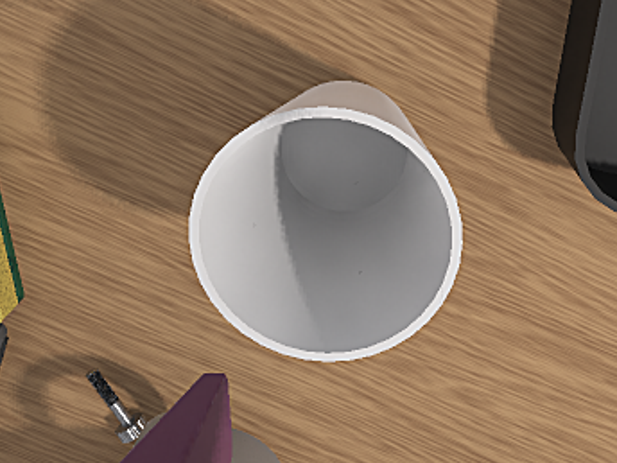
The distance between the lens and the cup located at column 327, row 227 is 0.340 metres.
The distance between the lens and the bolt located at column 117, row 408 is 0.392 metres.
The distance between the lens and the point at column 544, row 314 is 0.366 metres.
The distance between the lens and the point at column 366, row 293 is 0.293 metres.
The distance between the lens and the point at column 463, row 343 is 0.375 metres.
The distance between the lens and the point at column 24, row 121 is 0.357 metres.
